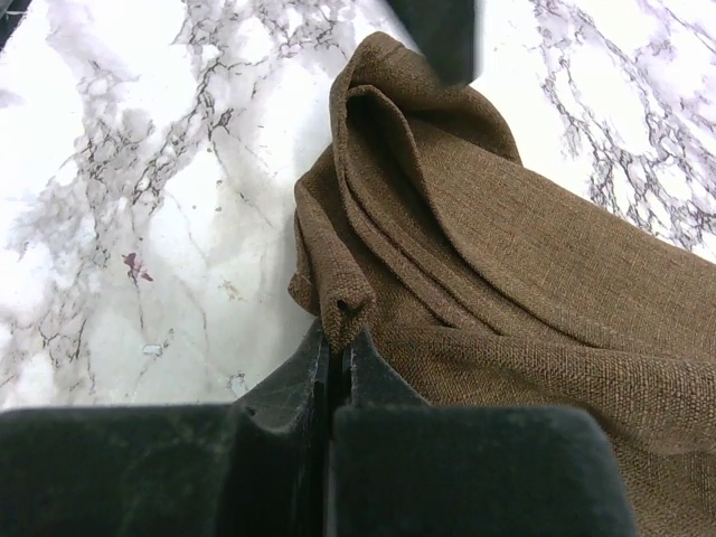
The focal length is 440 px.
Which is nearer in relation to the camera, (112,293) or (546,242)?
(112,293)

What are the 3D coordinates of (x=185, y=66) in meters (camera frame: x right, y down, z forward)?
(-0.090, -0.105, 0.221)

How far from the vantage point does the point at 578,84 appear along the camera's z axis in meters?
0.30

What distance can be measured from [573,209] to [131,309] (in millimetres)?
179

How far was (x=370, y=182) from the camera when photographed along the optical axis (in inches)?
6.94

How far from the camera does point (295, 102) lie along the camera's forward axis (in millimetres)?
224

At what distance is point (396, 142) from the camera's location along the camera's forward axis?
0.597ft

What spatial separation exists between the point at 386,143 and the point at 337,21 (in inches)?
5.54

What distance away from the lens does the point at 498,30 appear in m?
0.32

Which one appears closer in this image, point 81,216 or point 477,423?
point 477,423

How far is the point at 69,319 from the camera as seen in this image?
0.467 feet

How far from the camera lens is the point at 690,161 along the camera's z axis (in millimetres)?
279

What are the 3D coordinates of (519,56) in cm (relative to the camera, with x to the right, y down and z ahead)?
(11.0, -15.0, 30.3)

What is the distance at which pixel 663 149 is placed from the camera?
279 mm

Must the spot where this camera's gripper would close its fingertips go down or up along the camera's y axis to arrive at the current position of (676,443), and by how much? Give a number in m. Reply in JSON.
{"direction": "down", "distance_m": 0.032}

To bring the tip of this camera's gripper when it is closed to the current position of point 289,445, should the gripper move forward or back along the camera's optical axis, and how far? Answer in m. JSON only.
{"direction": "back", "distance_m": 0.102}

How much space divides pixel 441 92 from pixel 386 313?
97 mm

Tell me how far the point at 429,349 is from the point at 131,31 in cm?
22.3

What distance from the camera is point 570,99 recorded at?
11.29 inches

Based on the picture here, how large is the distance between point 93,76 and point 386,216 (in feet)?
0.51

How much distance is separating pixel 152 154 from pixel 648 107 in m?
0.32

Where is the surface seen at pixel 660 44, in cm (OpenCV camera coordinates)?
(25.5, -19.4, 36.9)

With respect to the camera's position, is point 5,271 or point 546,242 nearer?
point 5,271

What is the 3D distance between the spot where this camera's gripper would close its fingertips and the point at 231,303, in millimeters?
43

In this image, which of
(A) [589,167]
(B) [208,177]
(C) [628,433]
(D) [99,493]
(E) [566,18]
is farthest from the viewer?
(E) [566,18]

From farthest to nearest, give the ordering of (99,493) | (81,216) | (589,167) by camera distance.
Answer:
(589,167) → (81,216) → (99,493)

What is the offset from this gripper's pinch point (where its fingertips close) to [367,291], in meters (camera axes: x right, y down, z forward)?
(0.007, -0.014, -0.032)
